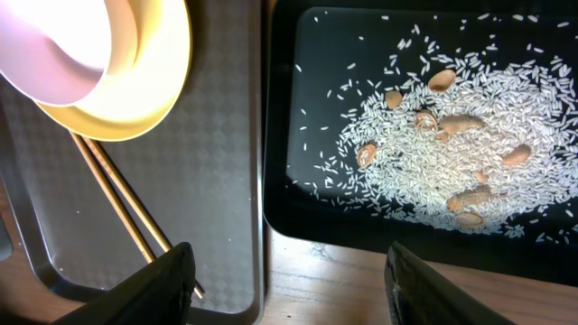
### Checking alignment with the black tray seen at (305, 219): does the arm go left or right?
right

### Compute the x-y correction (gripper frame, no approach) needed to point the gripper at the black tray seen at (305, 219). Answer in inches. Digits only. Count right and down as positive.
(0.6, 3.3)

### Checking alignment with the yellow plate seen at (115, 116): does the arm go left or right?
left

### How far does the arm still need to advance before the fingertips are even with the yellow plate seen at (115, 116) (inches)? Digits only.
7.8

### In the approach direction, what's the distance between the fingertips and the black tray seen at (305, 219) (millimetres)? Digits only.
144

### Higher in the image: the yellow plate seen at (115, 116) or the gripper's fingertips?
the yellow plate seen at (115, 116)

